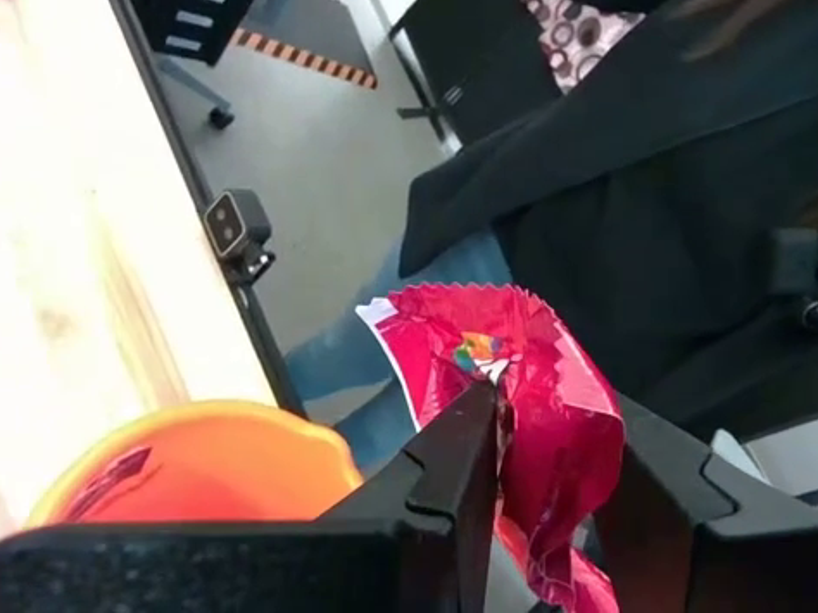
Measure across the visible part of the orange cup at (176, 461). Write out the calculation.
Real span ≈ 13.0 cm
Edges: (73, 464), (351, 458)
Span in pixels = √((351 - 73)² + (464 - 458)²) = 278 px
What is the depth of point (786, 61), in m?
0.492
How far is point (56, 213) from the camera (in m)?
0.407
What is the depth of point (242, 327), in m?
0.471
